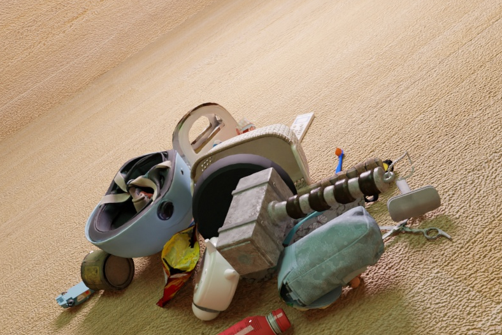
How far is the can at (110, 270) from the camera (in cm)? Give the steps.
Endpoints: (80, 270), (134, 270)
Physical span ≈ 11.8 cm
Span in the image = 134 - 80 = 54 px
Focal length ≈ 580 px
Depth = focal length * physical span / span in the image = 580 * 11.8 / 54 = 126.7 cm
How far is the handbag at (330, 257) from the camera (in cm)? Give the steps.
Endpoints: (279, 294), (378, 226)
Physical span ≈ 19.5 cm
Span in the image = sqrt((378 - 279)^2 + (294 - 226)^2) = 120 px
Depth = focal length * physical span / span in the image = 580 * 19.5 / 120 = 94.2 cm
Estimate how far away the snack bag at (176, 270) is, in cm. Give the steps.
Endpoints: (194, 224), (159, 306)
Physical span ≈ 16.9 cm
Span in the image = sqrt((194 - 159)^2 + (306 - 224)^2) = 89 px
Depth = focal length * physical span / span in the image = 580 * 16.9 / 89 = 110.1 cm
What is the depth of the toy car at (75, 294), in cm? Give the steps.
Endpoints: (59, 305), (88, 287)
Physical span ≈ 7.7 cm
Span in the image = sqrt((88 - 59)^2 + (305 - 287)^2) = 34 px
Depth = focal length * physical span / span in the image = 580 * 7.7 / 34 = 131.4 cm
